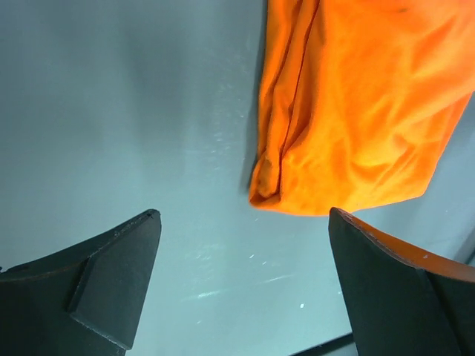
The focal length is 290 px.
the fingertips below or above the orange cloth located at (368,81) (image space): below
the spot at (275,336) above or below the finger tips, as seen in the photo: below
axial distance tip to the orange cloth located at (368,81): 9.2 cm
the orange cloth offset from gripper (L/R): 8.3 cm to the right
